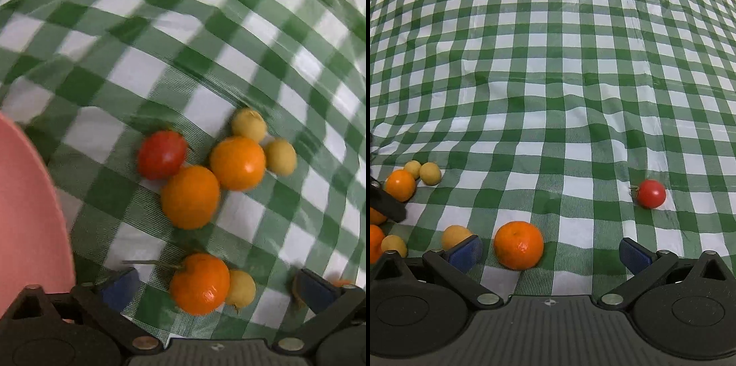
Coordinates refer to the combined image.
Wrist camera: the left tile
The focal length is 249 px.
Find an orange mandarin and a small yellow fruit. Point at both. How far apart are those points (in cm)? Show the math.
Orange mandarin: pixel (200, 284), depth ~ 14.3 cm
Small yellow fruit: pixel (241, 286), depth ~ 16.7 cm
Gap in the image plane ~ 2.9 cm
Depth gap = 16.7 - 14.3 = 2.4 cm
Total distance = sqrt(gap in the image plane**2 + depth gap**2) = sqrt(2.9**2 + 2.4**2) = 3.8 cm
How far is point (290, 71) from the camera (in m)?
0.214
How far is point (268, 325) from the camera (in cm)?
20.8
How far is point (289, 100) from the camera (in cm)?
21.7
